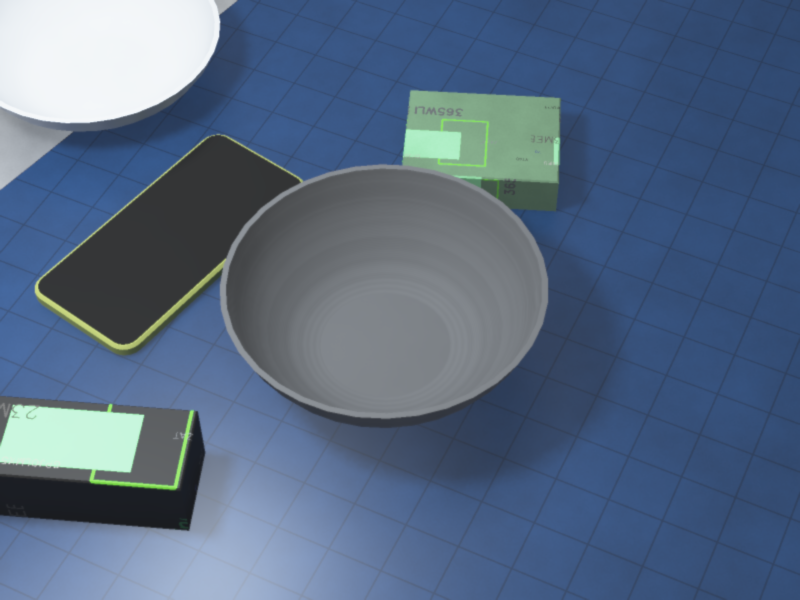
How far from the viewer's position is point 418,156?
89.8 centimetres

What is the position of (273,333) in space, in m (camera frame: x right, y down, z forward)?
(-0.066, 0.017, 0.828)

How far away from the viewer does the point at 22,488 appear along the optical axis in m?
0.757

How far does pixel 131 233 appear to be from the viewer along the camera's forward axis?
0.885m

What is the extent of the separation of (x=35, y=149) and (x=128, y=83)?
72 millimetres

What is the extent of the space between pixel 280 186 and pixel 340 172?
0.067 metres

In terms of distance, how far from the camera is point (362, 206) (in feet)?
2.823

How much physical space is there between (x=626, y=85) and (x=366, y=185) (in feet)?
0.672

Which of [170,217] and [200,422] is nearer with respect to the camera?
[200,422]

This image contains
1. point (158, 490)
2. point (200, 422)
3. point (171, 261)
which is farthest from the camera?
point (171, 261)

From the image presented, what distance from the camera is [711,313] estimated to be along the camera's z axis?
85.7 cm

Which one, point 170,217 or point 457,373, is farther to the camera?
point 170,217

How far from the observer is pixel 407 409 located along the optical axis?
0.810 metres

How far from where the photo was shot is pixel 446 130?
2.987 ft

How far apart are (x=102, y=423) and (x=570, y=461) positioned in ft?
0.761

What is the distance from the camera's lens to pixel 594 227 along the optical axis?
0.896 meters

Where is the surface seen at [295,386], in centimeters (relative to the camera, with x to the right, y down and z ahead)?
(-5.3, 4.4, 80.6)
